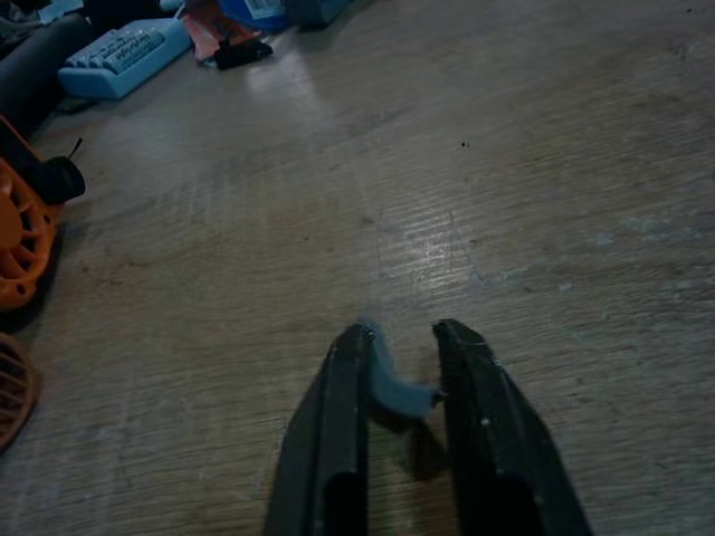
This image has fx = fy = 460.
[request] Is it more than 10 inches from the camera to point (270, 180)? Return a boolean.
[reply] false
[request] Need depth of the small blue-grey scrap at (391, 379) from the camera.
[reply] Roughly 4.2 inches.
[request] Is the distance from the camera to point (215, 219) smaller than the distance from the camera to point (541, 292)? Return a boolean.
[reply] false
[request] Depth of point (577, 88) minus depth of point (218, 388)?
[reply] It's 2.5 inches deeper.
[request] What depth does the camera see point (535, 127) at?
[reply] The depth is 7.3 inches.
